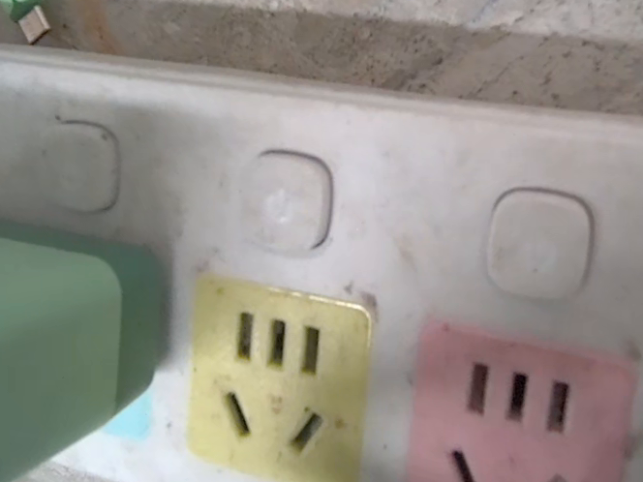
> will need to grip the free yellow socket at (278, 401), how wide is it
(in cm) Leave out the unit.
3.4
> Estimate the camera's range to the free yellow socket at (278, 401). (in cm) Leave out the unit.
11.6
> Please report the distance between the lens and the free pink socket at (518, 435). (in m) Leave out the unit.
0.105
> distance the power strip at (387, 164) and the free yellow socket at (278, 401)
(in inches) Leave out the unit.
1.8
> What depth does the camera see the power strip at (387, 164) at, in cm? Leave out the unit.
10.5
